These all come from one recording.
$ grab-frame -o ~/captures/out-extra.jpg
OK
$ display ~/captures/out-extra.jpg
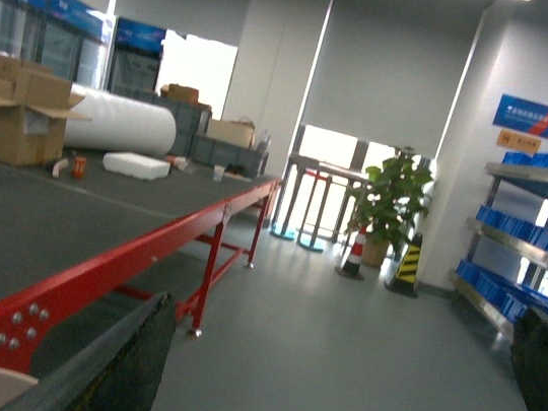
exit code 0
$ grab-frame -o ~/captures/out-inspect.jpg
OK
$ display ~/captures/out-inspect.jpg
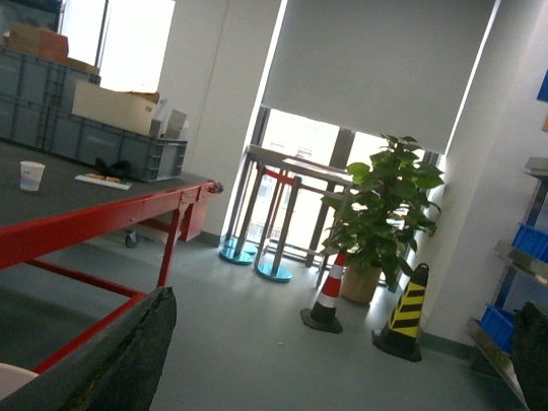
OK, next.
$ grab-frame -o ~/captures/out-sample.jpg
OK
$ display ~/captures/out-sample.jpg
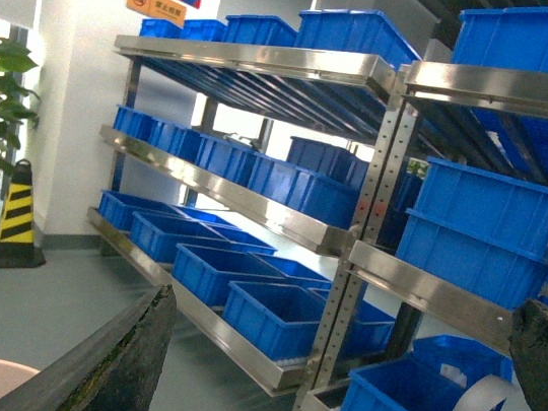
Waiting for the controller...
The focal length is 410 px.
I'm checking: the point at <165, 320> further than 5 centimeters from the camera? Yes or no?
yes
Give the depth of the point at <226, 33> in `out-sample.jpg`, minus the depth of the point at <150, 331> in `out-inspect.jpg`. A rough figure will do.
194 centimeters
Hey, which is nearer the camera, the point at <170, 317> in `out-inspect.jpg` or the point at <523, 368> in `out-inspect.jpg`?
the point at <523, 368> in `out-inspect.jpg`
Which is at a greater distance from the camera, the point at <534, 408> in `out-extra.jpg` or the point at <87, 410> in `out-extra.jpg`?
the point at <534, 408> in `out-extra.jpg`
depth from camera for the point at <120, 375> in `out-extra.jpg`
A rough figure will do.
8 centimeters
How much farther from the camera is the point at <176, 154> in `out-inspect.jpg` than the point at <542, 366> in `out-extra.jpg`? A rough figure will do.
225 centimeters
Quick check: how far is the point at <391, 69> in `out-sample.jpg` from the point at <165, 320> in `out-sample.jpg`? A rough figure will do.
134 centimeters
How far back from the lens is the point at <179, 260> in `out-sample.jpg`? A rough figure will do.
205 centimeters
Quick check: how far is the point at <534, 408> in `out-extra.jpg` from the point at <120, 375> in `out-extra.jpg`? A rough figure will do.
9 centimeters
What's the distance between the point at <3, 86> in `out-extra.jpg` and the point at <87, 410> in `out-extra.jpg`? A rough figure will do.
188 centimeters
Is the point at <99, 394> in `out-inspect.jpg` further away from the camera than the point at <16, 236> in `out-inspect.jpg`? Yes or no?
no
